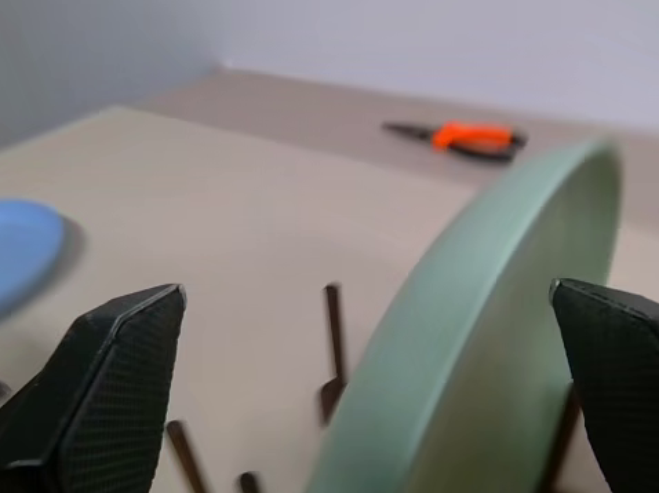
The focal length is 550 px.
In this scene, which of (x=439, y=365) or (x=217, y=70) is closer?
(x=439, y=365)

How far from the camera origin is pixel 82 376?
64mm

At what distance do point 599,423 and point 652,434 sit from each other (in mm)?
13

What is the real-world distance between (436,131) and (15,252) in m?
0.43

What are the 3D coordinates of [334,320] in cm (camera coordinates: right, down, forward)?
(0.2, 3.5, 25.4)

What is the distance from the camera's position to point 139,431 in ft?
0.25

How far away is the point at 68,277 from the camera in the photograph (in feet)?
1.41

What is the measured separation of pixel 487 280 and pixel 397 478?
0.04 metres

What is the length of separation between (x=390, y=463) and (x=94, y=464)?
0.149ft

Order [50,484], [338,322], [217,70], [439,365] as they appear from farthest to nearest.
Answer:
[217,70], [338,322], [439,365], [50,484]

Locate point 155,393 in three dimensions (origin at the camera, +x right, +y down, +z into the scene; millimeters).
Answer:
(-27, 23, 83)

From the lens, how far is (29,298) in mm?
409

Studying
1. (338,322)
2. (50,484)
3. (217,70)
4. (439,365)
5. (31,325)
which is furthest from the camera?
(217,70)

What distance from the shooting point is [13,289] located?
0.42 m

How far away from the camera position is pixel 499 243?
0.334 ft

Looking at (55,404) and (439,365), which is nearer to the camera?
(55,404)

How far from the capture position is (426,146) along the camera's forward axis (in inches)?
23.15

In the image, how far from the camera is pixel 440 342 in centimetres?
9.3

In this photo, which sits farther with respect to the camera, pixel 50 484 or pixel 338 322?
pixel 338 322

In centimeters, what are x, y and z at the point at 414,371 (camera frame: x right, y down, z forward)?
(1.4, 2.1, 9.1)

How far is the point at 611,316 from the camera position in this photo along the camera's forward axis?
3.28 inches

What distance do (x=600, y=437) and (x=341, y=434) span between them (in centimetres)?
4.1
